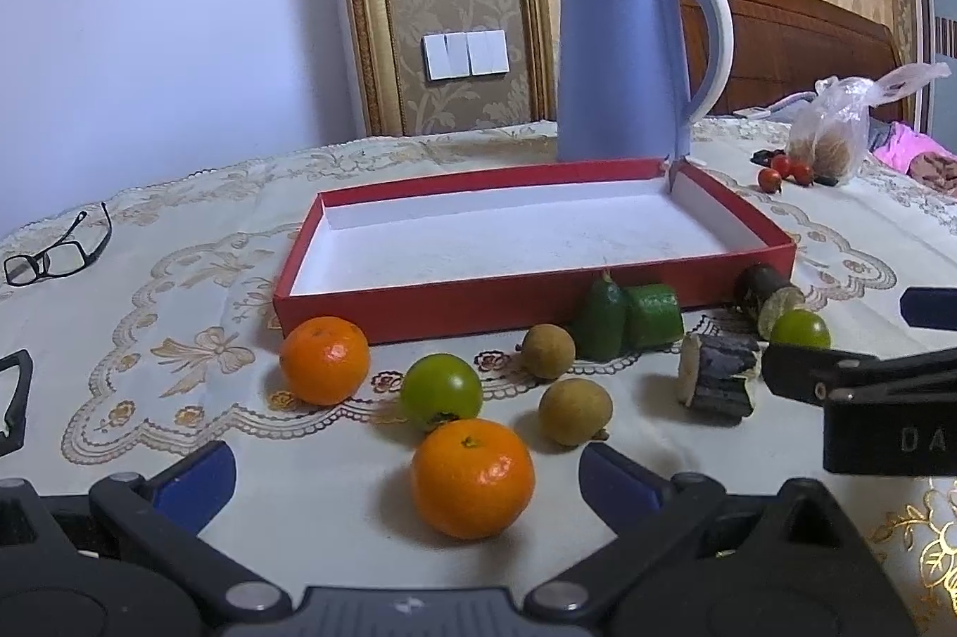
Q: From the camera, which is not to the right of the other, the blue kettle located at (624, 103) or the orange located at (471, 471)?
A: the orange
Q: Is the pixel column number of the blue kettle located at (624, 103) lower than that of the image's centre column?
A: no
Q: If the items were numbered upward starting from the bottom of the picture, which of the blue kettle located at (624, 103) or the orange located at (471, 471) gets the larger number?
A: the blue kettle
